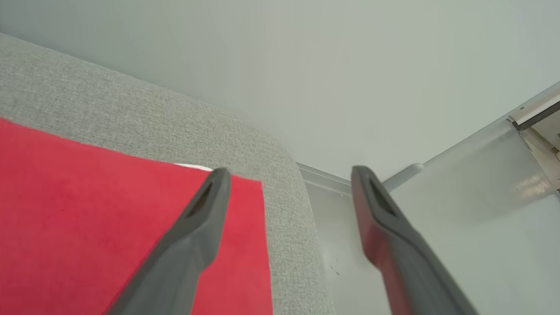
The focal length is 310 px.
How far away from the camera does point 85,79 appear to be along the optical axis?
239 millimetres

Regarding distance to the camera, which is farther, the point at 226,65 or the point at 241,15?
the point at 226,65

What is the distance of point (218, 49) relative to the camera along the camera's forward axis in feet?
1.67

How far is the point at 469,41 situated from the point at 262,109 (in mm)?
418

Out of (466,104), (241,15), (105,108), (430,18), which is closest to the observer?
(105,108)

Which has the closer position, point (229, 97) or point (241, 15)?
point (241, 15)

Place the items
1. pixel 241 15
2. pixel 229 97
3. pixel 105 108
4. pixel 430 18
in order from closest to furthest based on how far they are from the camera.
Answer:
pixel 105 108
pixel 241 15
pixel 430 18
pixel 229 97

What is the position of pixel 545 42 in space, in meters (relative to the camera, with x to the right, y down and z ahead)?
(0.516, -0.224, 0.574)

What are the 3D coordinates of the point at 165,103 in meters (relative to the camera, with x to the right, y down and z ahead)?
(-0.106, -0.049, 0.280)

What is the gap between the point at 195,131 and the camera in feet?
0.92

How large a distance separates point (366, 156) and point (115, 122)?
2.294 feet

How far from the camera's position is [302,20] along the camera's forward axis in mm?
495

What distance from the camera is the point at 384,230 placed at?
8.3cm

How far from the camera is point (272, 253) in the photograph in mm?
259

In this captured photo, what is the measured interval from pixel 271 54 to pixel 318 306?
42.1cm

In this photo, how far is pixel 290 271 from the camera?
0.860 feet

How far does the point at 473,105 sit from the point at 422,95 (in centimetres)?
14.9

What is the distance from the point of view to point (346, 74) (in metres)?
0.60

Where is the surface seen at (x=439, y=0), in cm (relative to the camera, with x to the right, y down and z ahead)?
(26.1, -25.7, 49.1)

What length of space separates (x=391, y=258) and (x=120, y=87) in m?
0.26

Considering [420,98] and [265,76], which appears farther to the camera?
[420,98]

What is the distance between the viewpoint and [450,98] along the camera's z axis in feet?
2.23

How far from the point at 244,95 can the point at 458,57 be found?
0.42 m
